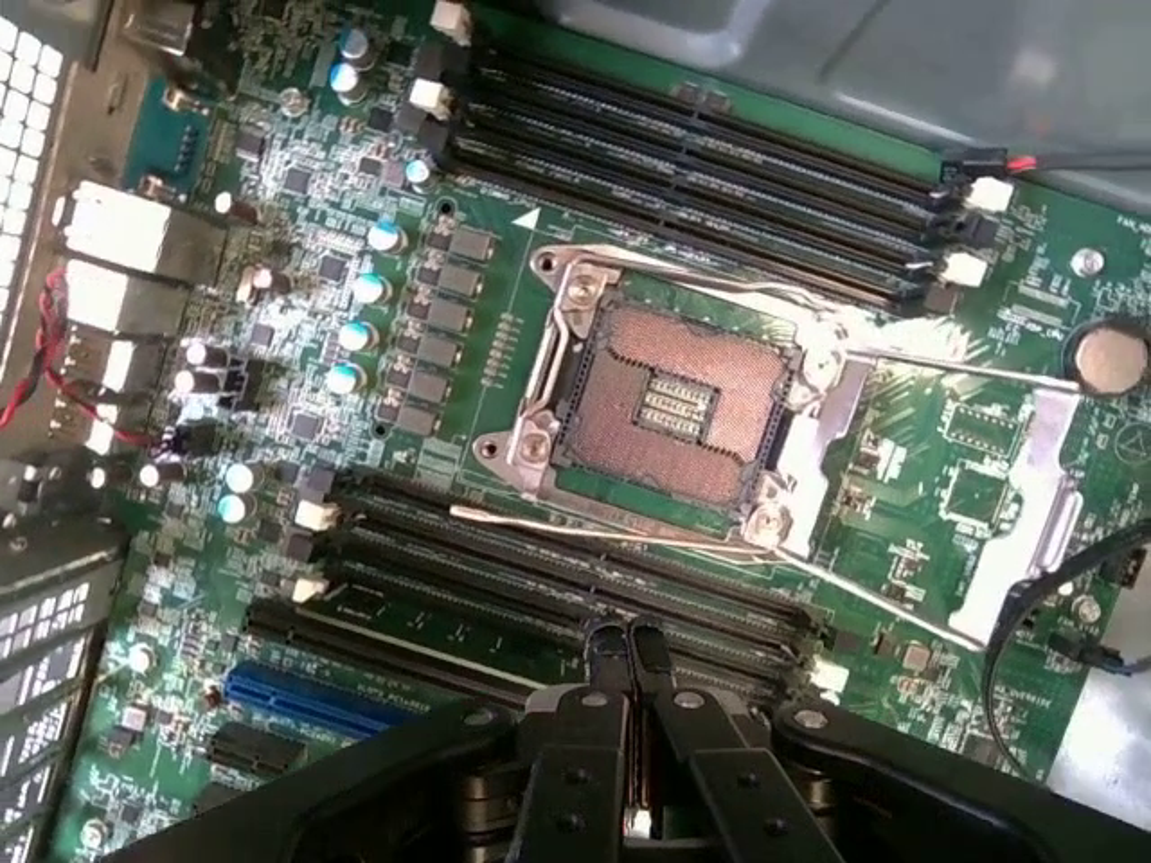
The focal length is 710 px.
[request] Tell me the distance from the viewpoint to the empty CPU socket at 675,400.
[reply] 20.2 centimetres.
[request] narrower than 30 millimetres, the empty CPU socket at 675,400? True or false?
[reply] False.
